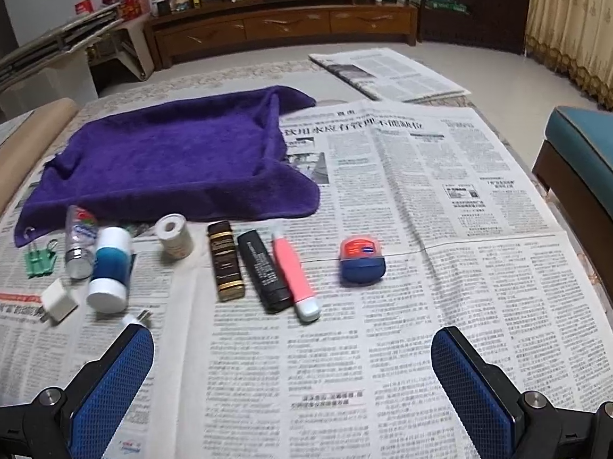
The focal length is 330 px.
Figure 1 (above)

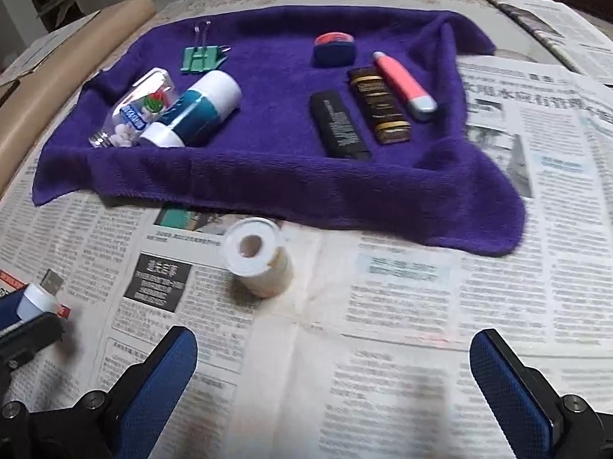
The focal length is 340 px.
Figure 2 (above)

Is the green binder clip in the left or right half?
Left
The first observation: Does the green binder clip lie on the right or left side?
Left
